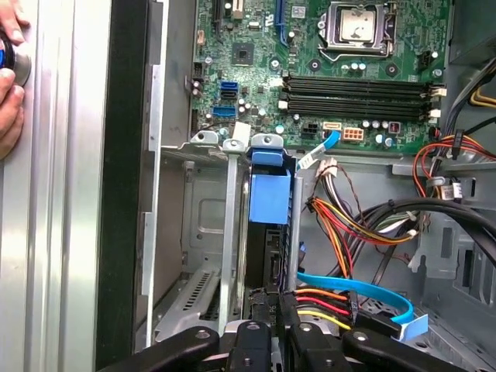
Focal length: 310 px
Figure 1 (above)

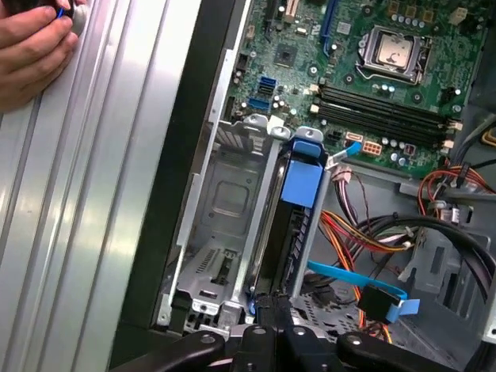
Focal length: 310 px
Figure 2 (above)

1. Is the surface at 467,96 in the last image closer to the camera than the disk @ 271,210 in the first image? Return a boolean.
False
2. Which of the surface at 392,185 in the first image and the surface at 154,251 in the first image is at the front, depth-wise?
The surface at 154,251 in the first image.
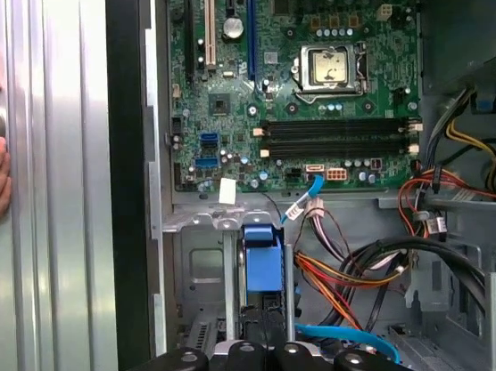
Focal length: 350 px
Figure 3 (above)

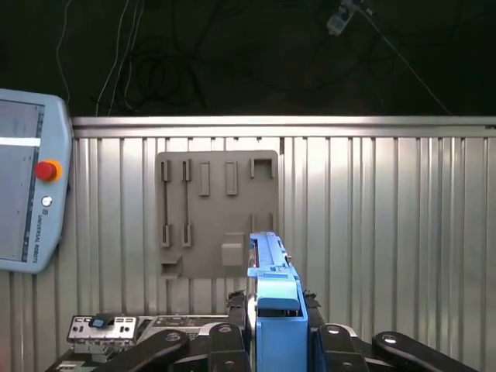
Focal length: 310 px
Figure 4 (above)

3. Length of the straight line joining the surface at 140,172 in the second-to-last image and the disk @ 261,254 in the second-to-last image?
8.7 centimeters.
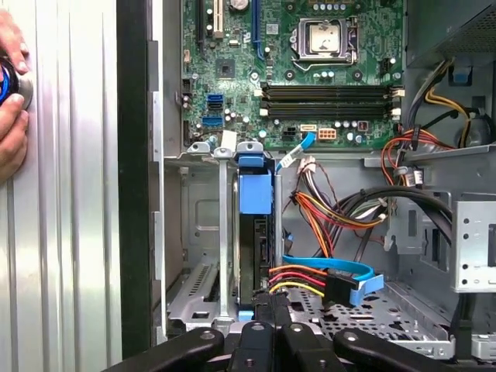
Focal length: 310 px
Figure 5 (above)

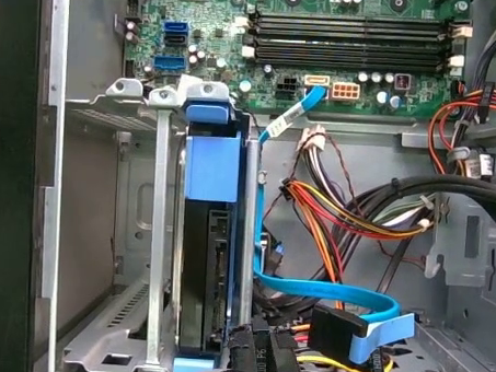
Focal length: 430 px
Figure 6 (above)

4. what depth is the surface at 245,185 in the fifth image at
20.7 centimeters.
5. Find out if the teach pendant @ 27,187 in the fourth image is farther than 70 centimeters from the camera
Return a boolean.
False
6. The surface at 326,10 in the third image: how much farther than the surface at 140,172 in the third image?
16.1 centimeters.
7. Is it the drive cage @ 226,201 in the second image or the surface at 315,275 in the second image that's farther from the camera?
The drive cage @ 226,201 in the second image.
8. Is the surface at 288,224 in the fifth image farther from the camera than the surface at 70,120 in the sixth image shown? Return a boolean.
True
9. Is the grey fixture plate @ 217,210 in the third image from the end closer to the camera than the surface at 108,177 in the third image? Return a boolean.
False
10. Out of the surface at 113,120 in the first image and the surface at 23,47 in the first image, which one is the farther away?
The surface at 23,47 in the first image.
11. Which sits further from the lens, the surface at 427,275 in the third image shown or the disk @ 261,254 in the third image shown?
The surface at 427,275 in the third image shown.
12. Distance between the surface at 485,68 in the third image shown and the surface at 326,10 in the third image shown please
15.5 centimeters.
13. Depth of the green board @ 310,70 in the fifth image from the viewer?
34.4 centimeters.
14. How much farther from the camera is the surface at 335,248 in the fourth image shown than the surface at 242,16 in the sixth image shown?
21.9 centimeters.
